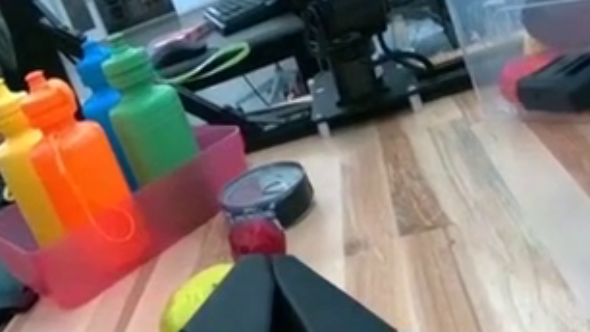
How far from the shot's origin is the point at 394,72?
0.789 meters

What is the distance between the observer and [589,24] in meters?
0.521

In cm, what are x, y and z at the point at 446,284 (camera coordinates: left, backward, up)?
(-9.6, -41.9, -7.7)

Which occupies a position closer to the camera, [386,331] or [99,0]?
[386,331]

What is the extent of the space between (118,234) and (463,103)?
0.395m

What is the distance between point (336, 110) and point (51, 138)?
0.341 m

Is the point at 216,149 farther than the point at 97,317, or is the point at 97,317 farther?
the point at 216,149

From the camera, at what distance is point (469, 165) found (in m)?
0.569

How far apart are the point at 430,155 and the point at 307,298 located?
54.0 centimetres

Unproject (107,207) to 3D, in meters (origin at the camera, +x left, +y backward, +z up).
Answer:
(0.171, -0.549, -0.038)

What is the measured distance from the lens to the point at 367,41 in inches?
29.14

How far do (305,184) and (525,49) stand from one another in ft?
0.727

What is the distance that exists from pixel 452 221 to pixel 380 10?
1.025 feet

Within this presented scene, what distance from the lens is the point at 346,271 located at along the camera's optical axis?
0.469 m

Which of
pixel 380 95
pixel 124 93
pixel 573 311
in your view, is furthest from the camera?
pixel 380 95

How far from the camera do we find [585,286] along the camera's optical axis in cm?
38.1

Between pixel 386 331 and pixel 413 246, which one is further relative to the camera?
pixel 413 246

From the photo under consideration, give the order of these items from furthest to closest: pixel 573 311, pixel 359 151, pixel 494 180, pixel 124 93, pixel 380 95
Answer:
pixel 380 95, pixel 359 151, pixel 124 93, pixel 494 180, pixel 573 311

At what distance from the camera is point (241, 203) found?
56.0 cm

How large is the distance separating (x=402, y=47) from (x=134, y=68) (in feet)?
1.334

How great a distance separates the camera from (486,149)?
23.09 inches

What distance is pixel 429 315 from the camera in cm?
39.5

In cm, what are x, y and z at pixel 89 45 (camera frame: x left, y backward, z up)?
(22.3, -65.4, 13.1)
